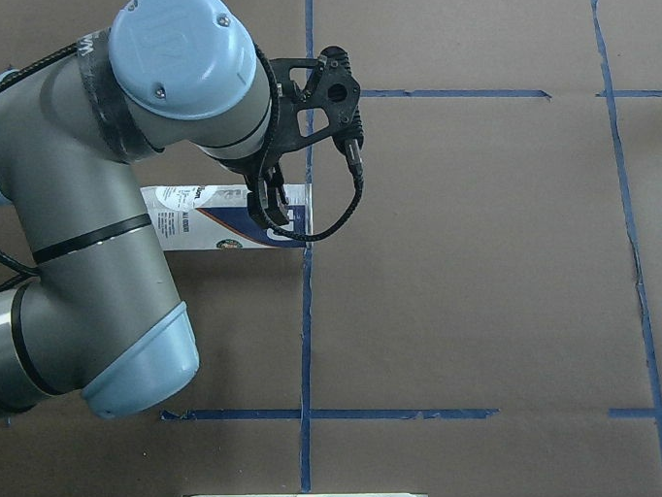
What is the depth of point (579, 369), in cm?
77.7
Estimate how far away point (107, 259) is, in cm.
40.3
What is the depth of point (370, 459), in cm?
73.9
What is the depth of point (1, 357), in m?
0.41
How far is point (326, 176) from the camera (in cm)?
85.8
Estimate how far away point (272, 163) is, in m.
0.57
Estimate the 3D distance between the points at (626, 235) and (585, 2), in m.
0.34
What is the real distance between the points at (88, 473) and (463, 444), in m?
0.41
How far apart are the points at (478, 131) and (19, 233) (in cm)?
58.8
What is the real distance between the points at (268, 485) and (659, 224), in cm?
55.6
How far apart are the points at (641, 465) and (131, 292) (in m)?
0.62
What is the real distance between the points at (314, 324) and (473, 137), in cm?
31.6
